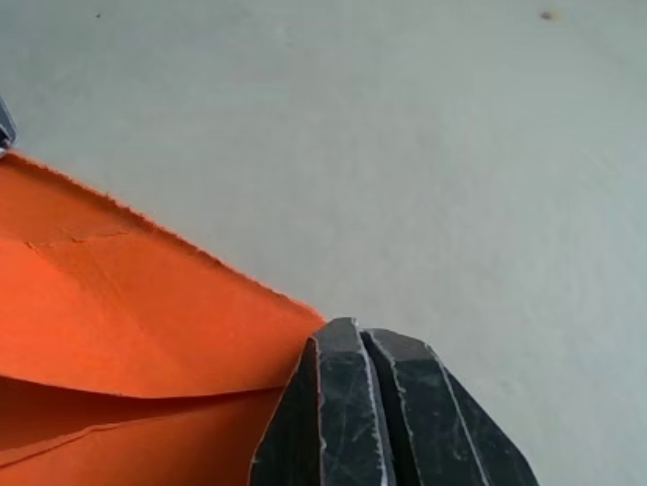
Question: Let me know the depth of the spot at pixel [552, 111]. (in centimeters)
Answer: Roughly 14.7 centimeters.

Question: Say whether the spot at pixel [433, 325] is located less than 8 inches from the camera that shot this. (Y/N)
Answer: Y

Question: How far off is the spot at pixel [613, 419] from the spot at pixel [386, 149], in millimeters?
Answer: approx 70 millimeters

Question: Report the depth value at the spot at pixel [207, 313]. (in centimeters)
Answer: Its depth is about 10.7 centimeters.

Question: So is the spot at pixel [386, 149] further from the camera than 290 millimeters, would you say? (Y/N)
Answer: N

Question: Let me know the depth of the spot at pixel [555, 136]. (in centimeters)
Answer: Approximately 14.2 centimeters.

